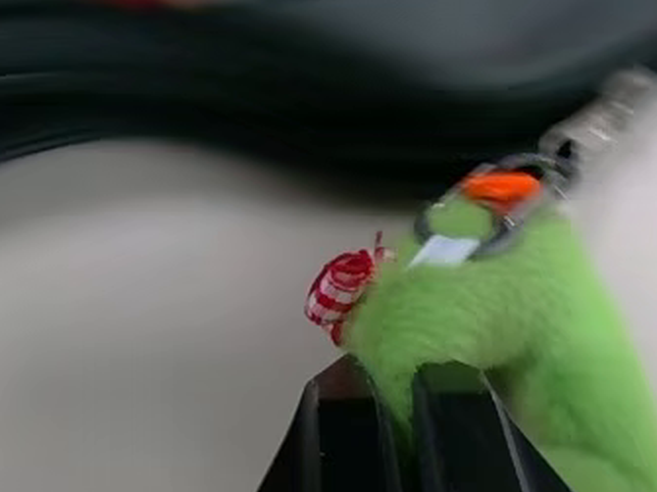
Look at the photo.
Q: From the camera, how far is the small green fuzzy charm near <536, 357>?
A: The depth is 10.3 cm.
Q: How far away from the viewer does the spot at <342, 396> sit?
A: Approximately 7.9 cm.
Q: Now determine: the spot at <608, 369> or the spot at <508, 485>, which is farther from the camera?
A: The spot at <608, 369>, by depth.
